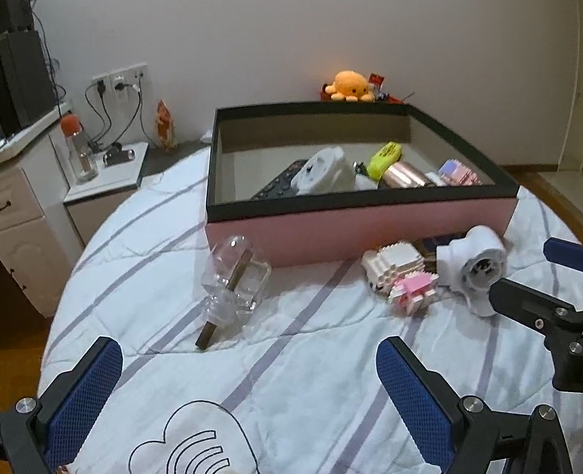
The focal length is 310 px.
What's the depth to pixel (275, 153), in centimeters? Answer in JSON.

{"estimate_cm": 37.3}

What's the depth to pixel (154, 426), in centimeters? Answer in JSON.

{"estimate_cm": 12.6}

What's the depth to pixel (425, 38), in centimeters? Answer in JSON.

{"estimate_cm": 124.1}

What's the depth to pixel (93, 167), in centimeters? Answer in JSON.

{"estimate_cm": 93.9}

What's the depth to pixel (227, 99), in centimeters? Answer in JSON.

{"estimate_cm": 119.9}

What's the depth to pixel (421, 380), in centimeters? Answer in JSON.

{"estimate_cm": 7.9}

